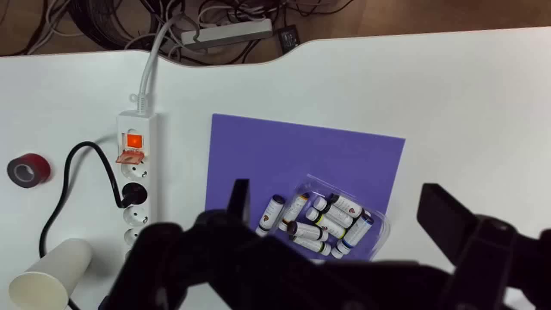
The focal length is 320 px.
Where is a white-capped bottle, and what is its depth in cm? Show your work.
Location: (322, 222)
Edges: (307, 211), (343, 235)
Apparent size = sqrt((343 - 307)**2 + (235 - 211)**2) = 43 px
True size ~ 7.9 cm
Depth = focal length * true size / apparent size = 320 * 7.9 / 43 = 58.8 cm
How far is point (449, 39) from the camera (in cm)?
48.6
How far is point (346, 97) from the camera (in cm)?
50.8
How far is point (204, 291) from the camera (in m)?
0.62
